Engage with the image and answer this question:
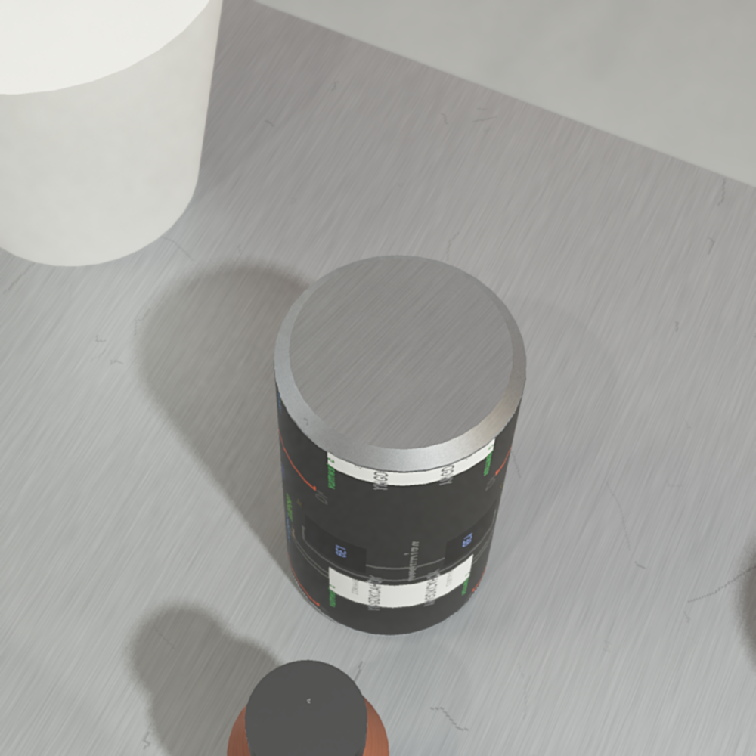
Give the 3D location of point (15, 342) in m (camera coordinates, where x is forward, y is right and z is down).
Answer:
(0.531, -0.128, -0.012)

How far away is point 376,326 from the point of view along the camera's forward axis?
393 mm

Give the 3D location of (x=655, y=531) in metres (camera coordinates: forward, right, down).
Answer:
(0.499, 0.092, 0.051)

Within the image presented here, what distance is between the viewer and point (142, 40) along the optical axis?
451 mm

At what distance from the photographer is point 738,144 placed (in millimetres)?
1384

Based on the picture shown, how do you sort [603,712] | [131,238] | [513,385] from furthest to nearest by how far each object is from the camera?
[131,238], [603,712], [513,385]

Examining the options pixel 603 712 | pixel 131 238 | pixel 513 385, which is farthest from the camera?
pixel 131 238

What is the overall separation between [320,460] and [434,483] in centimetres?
3.0

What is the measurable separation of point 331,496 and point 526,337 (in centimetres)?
15.9

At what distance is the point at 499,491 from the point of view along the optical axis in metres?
0.428

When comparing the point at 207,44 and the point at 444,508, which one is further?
the point at 207,44

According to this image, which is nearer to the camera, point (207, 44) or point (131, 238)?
point (207, 44)

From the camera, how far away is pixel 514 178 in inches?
22.58

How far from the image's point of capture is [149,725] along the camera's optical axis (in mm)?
462

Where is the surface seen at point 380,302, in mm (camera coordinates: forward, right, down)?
(397, 1, -20)

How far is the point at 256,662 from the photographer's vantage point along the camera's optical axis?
1.552 feet

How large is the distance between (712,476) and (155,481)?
0.188 m

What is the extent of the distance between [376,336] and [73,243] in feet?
0.589

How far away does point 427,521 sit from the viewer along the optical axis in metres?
0.404

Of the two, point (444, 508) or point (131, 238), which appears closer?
point (444, 508)

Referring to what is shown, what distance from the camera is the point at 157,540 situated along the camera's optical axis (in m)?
0.494

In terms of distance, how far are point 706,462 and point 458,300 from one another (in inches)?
6.09
